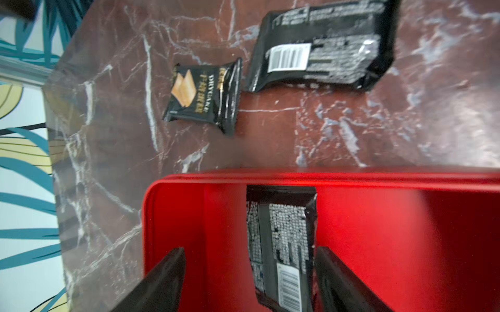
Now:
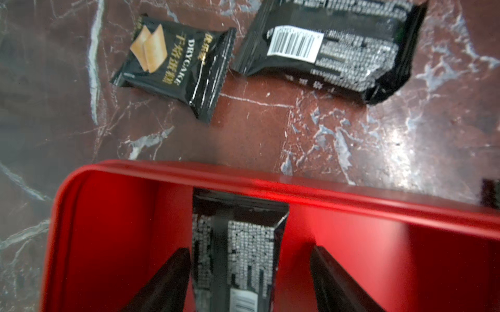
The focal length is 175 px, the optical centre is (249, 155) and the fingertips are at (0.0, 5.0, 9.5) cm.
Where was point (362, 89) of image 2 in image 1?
[353, 80]
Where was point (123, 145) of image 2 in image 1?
[177, 164]
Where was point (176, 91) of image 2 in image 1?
[206, 117]
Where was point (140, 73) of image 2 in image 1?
[180, 108]
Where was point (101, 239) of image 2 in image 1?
[170, 231]
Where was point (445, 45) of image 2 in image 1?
[439, 15]
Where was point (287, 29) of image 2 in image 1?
[280, 47]
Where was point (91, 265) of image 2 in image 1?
[167, 249]
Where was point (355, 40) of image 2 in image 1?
[337, 41]
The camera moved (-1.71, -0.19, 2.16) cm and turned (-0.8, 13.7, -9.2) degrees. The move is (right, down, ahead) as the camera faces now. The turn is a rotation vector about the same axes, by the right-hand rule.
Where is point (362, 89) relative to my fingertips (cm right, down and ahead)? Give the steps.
In image 1: (353, 80)
Lens distortion: small
Without the rotation = (353, 80) rotated by (0.8, -13.7, 9.2) degrees = (312, 98)
Disparity in x = 312 − 362 = -50 px
Pixels from centre = 312 − 249 = 63 px
Depth = (focal length × move right − pixels from centre × move ahead) ÷ disparity = (175 × (-1.71) − 63 × 2.16) ÷ (-50) = (-299.25 − 136.08) ÷ (-50) = -435.33 ÷ (-50) = 8.7 cm
Right of the camera ≈ 5.6 cm
Down from the camera ≈ -3.1 cm
Offset = (right, down, depth) − fingertips = (5.6, -3.1, 8.7) − (0.0, 5.0, 9.5) = (5.6, -8.1, -0.8) cm
Between the fingers? no
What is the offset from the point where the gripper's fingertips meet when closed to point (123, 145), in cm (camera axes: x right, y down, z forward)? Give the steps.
In image 1: (177, 164)
Lens distortion: small
Without the rotation = (177, 164) rotated by (0.8, -13.7, 9.2) degrees = (121, 146)
Disparity in x = 121 − 123 = -2 px, too small to triangulate
Depth ≈ 13.8 cm
Right of the camera = (x − centre x) × depth ÷ focal length = (123 − 249) × 13.8 ÷ 175 = -9.9 cm
Down from the camera = (y − centre y) × depth ÷ focal length = (145 − 155) × 13.8 ÷ 175 = -0.8 cm
Offset = (right, down, depth) − fingertips = (-9.9, -0.8, 13.8) − (0.0, 5.0, 9.5) = (-9.9, -5.8, 4.3) cm
Between the fingers? no
